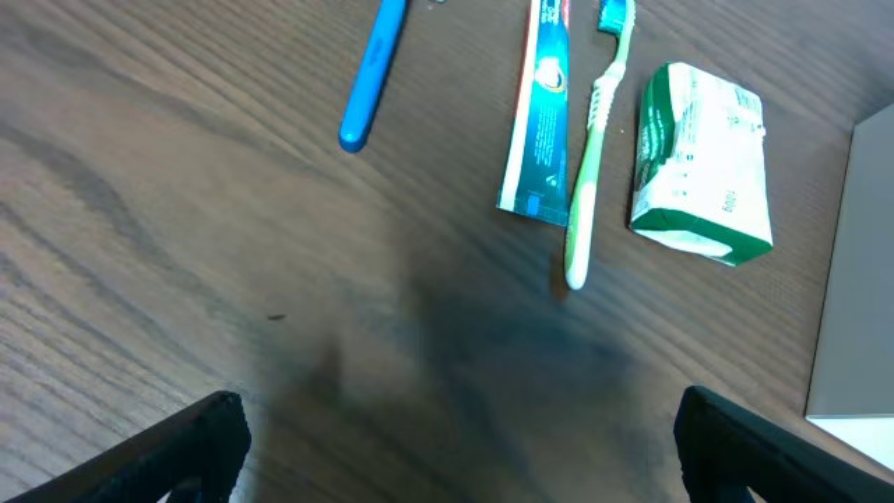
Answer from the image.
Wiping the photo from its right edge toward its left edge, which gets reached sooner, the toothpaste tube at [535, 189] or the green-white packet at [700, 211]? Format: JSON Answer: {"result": "the green-white packet"}
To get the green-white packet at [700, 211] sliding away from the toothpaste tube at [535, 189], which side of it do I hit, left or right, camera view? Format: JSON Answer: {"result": "left"}
